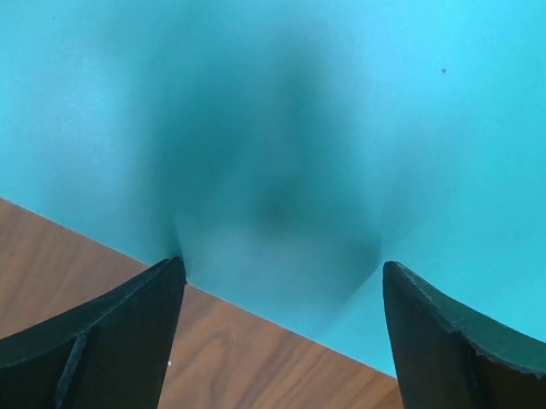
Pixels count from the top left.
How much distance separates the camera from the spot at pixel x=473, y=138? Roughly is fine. I'd say 6 inches.
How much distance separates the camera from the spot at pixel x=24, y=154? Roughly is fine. I'd say 6 inches.
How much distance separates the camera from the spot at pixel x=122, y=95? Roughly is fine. I'd say 5 inches.
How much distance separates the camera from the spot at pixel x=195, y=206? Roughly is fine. I'd say 6 inches.
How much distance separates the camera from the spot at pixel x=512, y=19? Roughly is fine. I'd say 5 inches.
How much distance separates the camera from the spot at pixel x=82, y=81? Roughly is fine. I'd say 5 inches.
